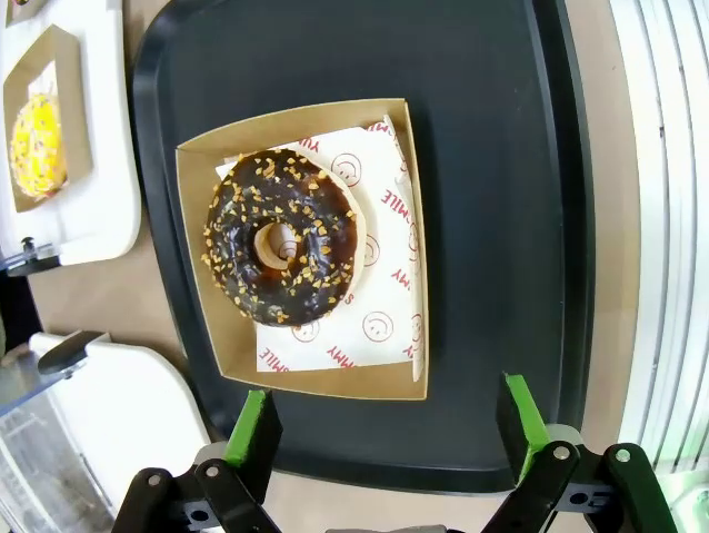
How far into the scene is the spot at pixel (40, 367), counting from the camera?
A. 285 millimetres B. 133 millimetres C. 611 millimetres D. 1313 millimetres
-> A
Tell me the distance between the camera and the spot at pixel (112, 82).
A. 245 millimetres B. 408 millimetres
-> A
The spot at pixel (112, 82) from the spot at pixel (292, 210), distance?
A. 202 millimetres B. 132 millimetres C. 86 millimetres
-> A
